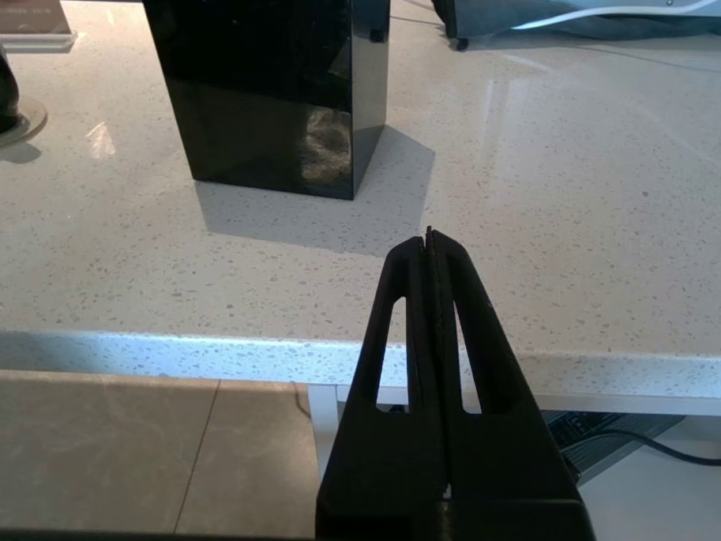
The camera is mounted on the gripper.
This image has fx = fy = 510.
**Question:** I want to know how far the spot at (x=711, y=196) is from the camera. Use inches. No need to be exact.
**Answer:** 15 inches.

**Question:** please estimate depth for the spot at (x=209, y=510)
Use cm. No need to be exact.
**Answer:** 104 centimetres.

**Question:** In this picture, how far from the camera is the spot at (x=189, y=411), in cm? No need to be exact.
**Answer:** 118 centimetres.

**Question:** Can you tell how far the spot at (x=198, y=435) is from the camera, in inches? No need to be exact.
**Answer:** 45 inches.

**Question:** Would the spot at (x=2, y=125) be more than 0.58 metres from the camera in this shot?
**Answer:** No.

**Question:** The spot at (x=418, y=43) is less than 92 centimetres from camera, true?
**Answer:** Yes.

